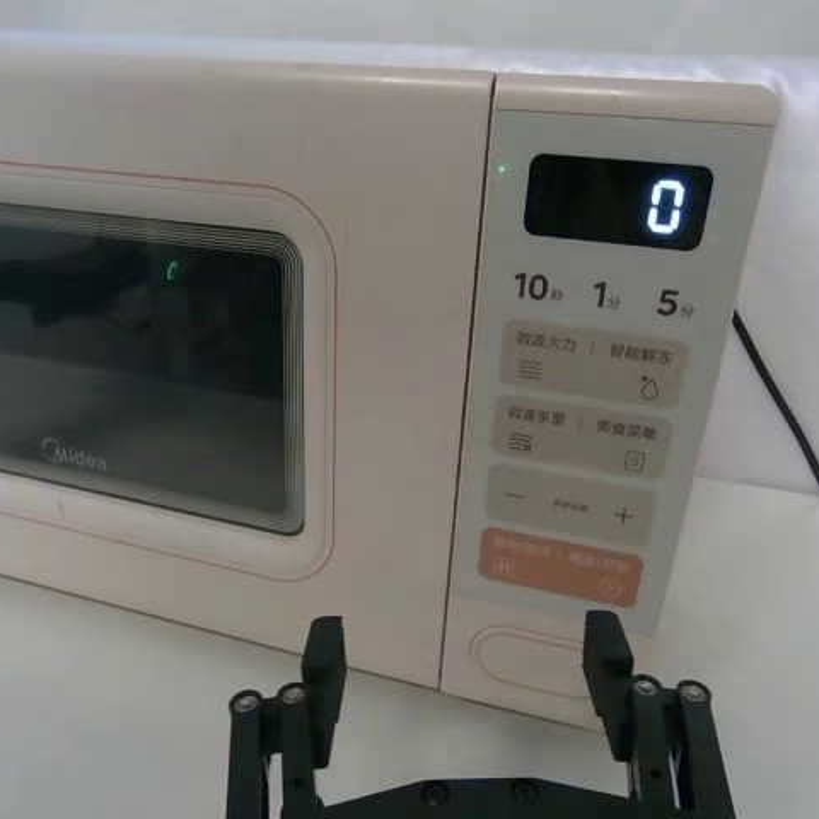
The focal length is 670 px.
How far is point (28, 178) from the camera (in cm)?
25.0
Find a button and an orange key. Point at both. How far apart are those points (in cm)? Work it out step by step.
Button: pixel (528, 657), depth ≈ 26.7 cm
Orange key: pixel (563, 563), depth ≈ 24.8 cm
Difference across the image ≈ 4.3 cm
Depth difference = 26.7 − 24.8 = 1.9 cm
Distance = √(difference across the image² + depth difference²) = √(4.3² + 1.9²) = 4.7 cm
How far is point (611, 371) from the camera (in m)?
0.218
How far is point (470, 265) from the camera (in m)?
0.218
